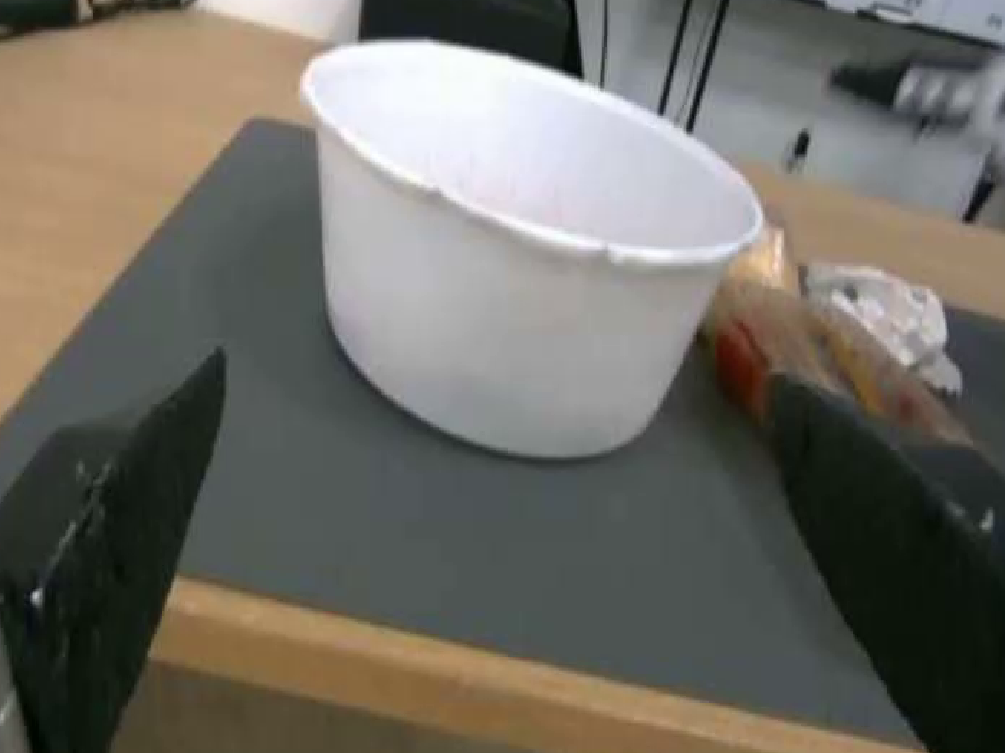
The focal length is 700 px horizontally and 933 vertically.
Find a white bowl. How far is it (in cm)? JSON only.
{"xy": [493, 286], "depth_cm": 27.3}
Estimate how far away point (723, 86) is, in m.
2.928
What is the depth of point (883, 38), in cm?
278.3
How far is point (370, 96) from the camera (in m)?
0.400
